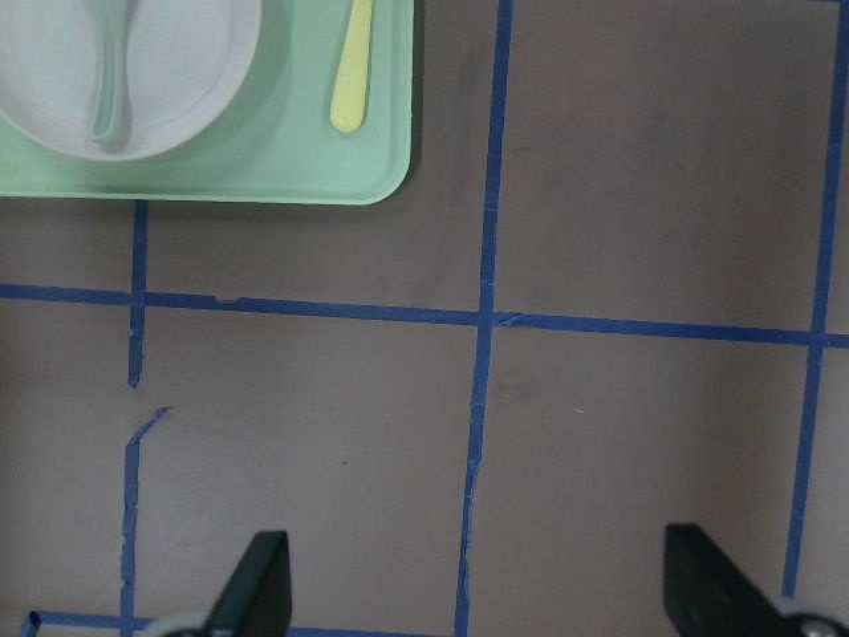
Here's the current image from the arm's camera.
**Question:** fingertips—the fork at pixel (352, 68) distance?
**Answer:** It's 13.8 inches.

